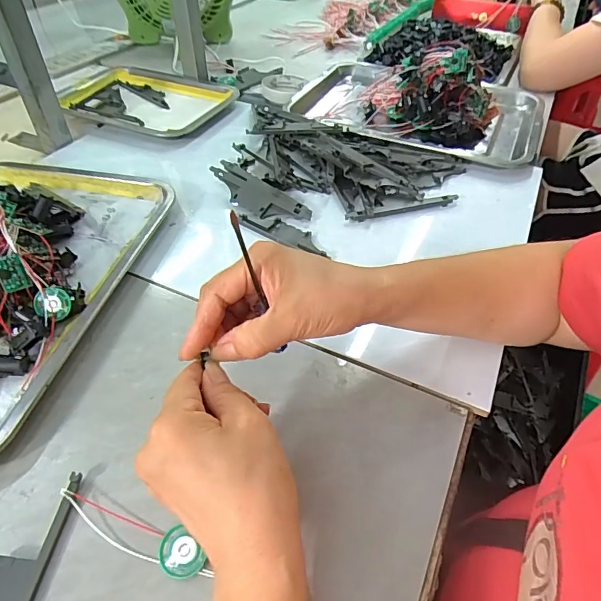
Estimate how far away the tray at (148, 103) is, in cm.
69.0
